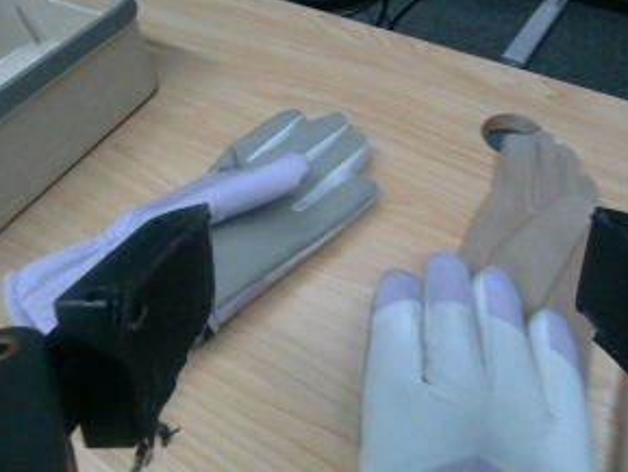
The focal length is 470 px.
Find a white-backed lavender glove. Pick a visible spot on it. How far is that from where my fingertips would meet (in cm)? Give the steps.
Where the fingertips would meet: pixel (386, 238), depth ~ 11.2 cm
White-backed lavender glove: pixel (476, 401), depth ~ 21.2 cm
Forward = object depth - fingertip depth = 21.2 - 11.2 = 10.0 cm
Right of the fingertips ~ 4.9 cm
Down from the fingertips ~ 8.0 cm
Total distance = sqrt(forward**2 + right**2 + down**2) = sqrt(10.0**2 + 4.9**2 + 8.0**2) = 13.7 cm
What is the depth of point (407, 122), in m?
0.392
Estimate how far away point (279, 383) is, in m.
0.266
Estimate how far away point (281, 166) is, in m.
0.288
